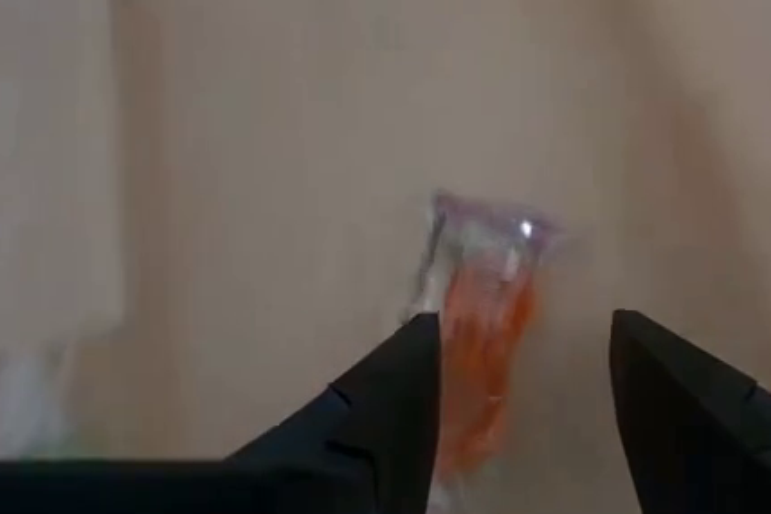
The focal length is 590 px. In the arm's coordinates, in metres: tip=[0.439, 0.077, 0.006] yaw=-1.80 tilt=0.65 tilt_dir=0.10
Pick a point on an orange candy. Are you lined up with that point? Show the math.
Orange candy: pixel (480, 339)
Going straight down, the gripper lands at: (523, 338)
Offset right in the picture ≈ -0.008 m
Offset up in the picture ≈ 0.000 m
Picture right, in the arm's axes = (cos(yaw), sin(yaw)) = (cos(-1.80), sin(-1.80)) = (-0.227, -0.974)
Picture up, in the arm's axes = (-sin(yaw), cos(yaw)) = (0.974, -0.227)
Move = offset right × picture right + offset up × picture up = -0.008 × (-0.227, -0.974) + 0.000 × (0.974, -0.227) = (0.002, 0.008) m
New position = tip + move = (0.439, 0.077) + (0.002, 0.008) = (0.441, 0.085) m
Distance to move = √(0.002² + 0.008²) = 0.008 m
Lined up (within 0.02 m)? 0.008 < 0.02, so yes
